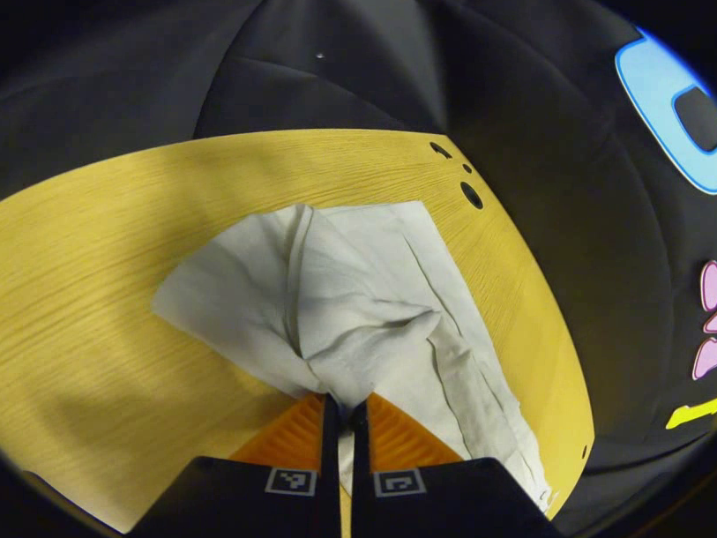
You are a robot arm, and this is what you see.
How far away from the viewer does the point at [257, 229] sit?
~140 mm

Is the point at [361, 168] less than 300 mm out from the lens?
yes

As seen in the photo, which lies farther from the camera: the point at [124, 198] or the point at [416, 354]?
the point at [416, 354]

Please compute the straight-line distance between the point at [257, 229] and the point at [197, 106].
~483 mm

